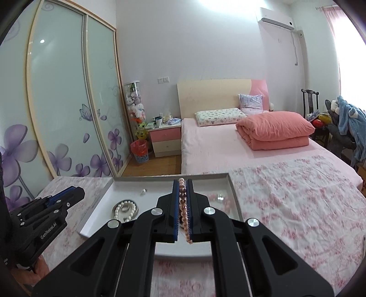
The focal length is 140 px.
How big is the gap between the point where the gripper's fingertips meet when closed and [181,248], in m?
0.16

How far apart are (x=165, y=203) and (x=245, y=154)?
1.09m

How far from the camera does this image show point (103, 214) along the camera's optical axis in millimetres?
282

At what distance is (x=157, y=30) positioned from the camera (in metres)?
1.63

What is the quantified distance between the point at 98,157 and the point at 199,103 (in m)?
1.58

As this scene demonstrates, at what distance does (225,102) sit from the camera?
6.691ft

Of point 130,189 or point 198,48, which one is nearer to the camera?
point 130,189

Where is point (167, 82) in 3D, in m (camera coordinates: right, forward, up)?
(-0.239, 2.009, 1.022)

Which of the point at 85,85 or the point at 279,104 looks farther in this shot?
the point at 279,104

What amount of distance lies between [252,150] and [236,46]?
181.5cm

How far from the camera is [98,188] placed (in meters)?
0.39

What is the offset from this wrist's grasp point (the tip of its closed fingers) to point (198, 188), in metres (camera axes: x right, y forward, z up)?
(0.037, 0.212, -0.063)

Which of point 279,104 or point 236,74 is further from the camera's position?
point 279,104

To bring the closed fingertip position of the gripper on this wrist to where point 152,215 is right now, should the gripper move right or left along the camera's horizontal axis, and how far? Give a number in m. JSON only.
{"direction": "left", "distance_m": 0.018}

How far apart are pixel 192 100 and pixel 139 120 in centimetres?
86.0

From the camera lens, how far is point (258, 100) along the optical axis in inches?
74.97

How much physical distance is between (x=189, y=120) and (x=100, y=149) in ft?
4.21

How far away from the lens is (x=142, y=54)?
1810 millimetres

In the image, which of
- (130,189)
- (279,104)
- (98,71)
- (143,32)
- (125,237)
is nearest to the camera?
(125,237)

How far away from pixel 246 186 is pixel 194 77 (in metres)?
2.04

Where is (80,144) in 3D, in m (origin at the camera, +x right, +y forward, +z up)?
(-0.988, 1.106, 0.044)

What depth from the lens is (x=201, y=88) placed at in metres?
1.98

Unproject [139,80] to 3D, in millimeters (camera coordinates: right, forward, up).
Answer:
(-688, 1984, 1082)

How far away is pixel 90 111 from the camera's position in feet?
4.16

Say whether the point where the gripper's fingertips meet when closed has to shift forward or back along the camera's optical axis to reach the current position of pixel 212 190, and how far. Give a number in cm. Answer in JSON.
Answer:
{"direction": "forward", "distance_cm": 20.1}

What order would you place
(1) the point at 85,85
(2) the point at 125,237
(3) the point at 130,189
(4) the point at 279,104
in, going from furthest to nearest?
(4) the point at 279,104 → (1) the point at 85,85 → (3) the point at 130,189 → (2) the point at 125,237

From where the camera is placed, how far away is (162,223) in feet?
0.24
